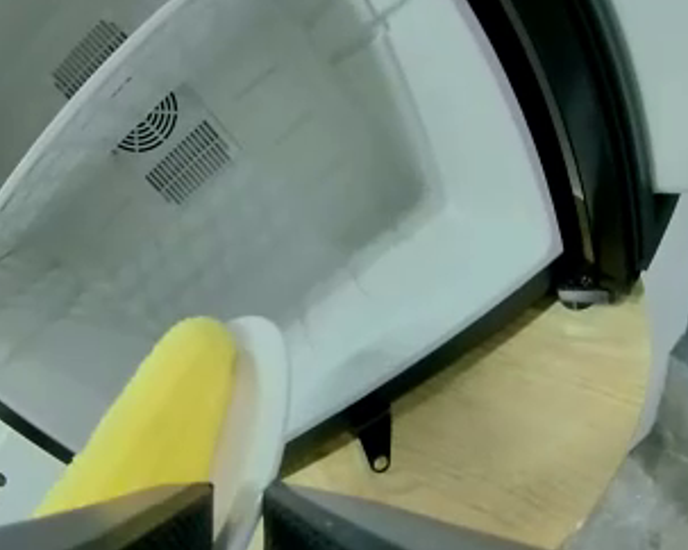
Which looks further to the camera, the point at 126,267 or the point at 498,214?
the point at 126,267

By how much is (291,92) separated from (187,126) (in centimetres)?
11.2

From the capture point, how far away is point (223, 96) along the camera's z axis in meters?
0.321

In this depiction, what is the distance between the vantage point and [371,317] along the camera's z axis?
0.287 meters

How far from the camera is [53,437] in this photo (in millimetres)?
175

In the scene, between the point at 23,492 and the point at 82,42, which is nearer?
the point at 82,42

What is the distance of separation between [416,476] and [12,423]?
303 mm

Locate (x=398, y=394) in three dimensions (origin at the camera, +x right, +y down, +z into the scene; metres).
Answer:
(0.043, 0.086, 0.249)

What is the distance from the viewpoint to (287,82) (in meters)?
0.334

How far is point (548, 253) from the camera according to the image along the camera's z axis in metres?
0.239

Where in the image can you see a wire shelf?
(135, 94)

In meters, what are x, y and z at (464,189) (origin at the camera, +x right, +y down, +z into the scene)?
(0.103, -0.072, 0.298)

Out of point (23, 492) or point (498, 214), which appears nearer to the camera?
point (498, 214)

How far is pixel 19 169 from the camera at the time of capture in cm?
14.5

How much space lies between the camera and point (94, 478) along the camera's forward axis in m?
0.088

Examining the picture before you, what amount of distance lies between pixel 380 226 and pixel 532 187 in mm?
192

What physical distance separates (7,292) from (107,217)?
0.142m

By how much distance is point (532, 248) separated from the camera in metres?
0.244
